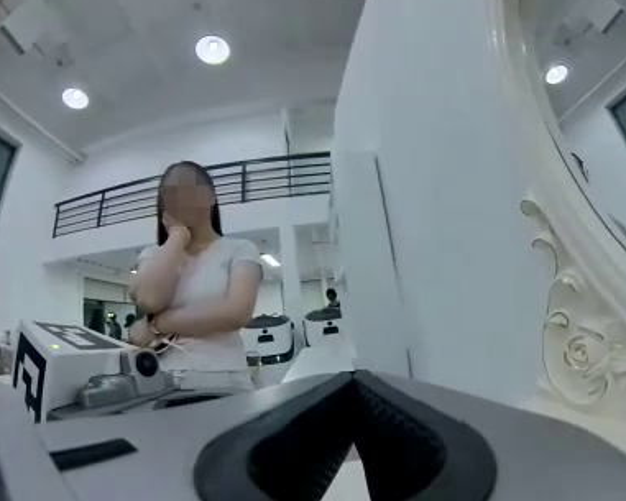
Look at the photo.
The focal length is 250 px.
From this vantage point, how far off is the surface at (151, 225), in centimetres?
366.2 cm.

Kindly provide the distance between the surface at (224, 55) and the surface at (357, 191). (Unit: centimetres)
386.4 cm.

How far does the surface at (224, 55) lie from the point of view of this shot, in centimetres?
332.7 cm.

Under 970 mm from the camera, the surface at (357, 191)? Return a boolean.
False

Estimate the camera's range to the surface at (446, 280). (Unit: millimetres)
627 mm.

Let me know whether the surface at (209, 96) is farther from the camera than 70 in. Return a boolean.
True

